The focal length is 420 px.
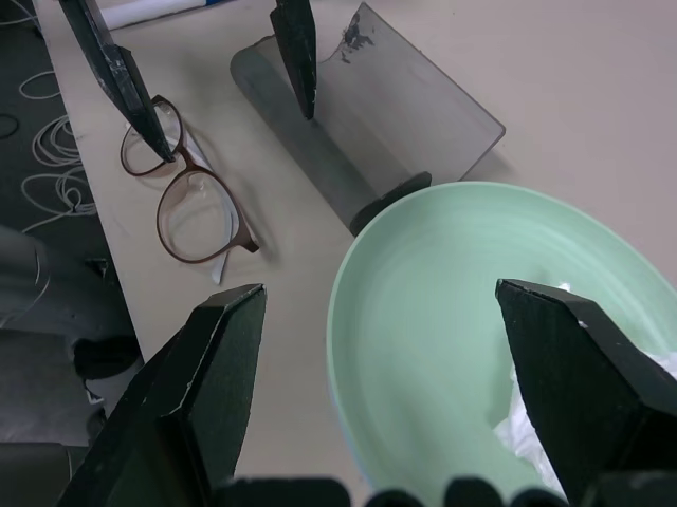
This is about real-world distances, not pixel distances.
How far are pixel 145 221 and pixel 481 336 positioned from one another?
195 millimetres

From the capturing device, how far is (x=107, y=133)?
270 millimetres

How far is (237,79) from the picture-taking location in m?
0.292

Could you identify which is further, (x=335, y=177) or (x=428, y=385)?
(x=335, y=177)

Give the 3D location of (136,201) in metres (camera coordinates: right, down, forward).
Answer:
(-0.116, -0.034, 0.246)

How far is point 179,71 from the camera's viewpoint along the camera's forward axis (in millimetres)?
311

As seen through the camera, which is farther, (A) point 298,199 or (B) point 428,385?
(A) point 298,199

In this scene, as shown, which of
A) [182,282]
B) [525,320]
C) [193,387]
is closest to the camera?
[193,387]

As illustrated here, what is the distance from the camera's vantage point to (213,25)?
345mm

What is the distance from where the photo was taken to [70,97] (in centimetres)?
28.2

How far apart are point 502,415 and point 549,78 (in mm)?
308

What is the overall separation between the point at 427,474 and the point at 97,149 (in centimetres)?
26.1

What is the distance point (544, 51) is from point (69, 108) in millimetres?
402

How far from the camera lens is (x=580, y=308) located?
75 millimetres

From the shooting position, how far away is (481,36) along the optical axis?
0.386 meters

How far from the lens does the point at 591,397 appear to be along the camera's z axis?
68 millimetres

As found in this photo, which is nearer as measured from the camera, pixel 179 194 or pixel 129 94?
pixel 129 94

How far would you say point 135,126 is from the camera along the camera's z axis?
18.8cm

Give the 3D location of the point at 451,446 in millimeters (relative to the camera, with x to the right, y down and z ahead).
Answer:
(51, 82, 181)

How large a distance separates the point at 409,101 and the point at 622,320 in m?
0.203

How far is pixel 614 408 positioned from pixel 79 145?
299 mm

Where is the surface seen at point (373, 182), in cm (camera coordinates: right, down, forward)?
(2.6, -4.8, 26.4)

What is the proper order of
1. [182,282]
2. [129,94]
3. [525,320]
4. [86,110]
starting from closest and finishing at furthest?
[525,320] < [129,94] < [182,282] < [86,110]
